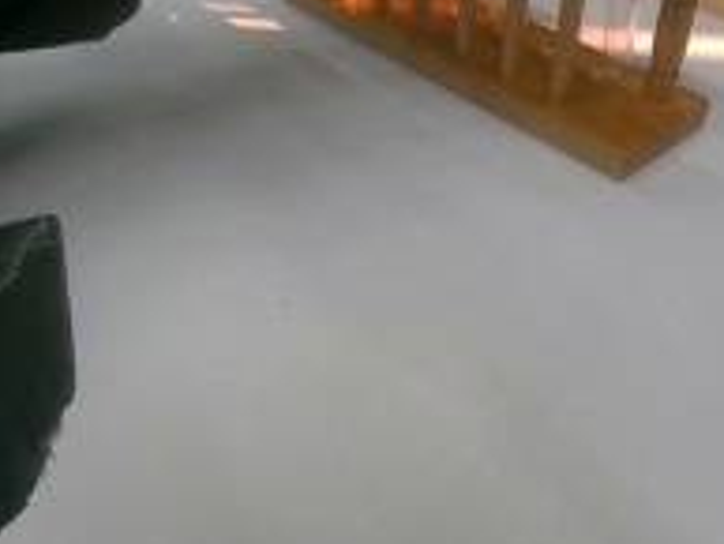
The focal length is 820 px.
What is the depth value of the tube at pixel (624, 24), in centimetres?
38.1 centimetres
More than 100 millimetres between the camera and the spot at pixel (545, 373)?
Yes
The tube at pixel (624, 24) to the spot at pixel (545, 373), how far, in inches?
7.8 inches
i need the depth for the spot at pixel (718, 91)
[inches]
15.7 inches
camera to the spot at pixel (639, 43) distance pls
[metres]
0.435 metres
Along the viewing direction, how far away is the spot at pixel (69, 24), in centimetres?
32.5 centimetres
